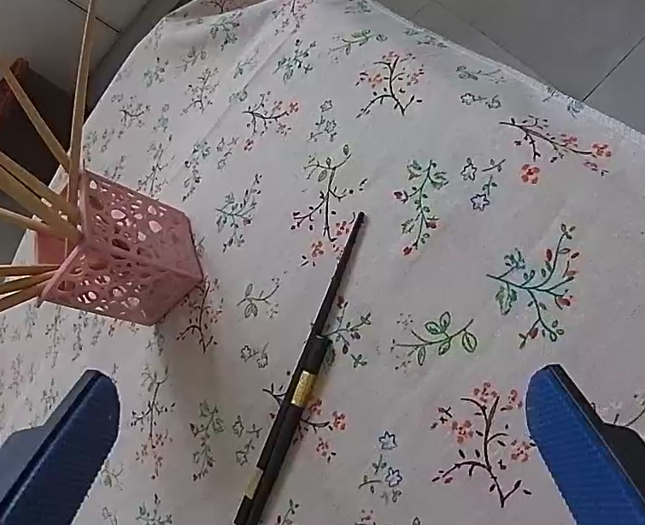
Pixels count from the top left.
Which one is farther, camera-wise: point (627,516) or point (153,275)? point (153,275)
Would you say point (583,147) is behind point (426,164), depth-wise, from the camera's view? no
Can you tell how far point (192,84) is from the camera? 18.5 inches
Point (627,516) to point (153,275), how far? 12.8 inches
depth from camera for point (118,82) 21.7 inches
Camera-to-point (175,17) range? 21.3 inches
